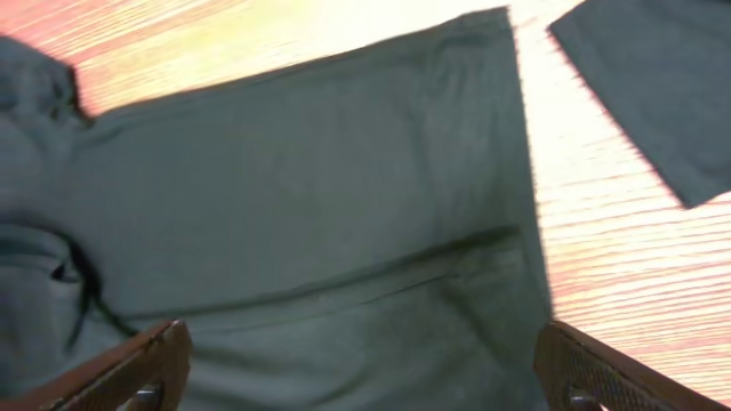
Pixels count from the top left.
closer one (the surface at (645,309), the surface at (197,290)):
surface at (645,309)
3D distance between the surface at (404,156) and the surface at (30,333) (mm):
384
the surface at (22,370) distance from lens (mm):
346
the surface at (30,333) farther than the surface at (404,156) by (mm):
60
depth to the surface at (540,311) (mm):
265
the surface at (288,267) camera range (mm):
305
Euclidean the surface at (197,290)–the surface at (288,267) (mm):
89
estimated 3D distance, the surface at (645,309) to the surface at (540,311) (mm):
67
